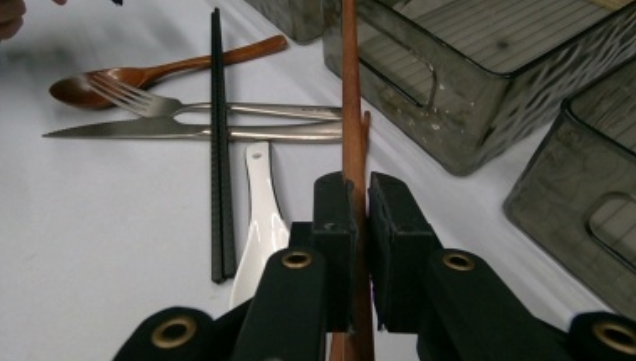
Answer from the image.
measured depth of the point at (83, 155): 253mm
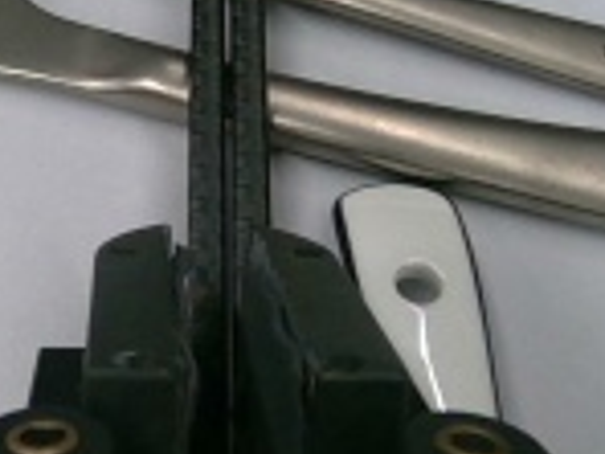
measured depth of the point at (10, 173): 130mm
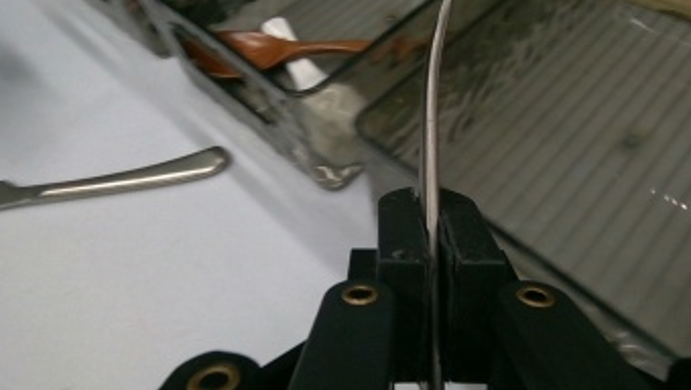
measured depth of the point at (27, 23): 374mm
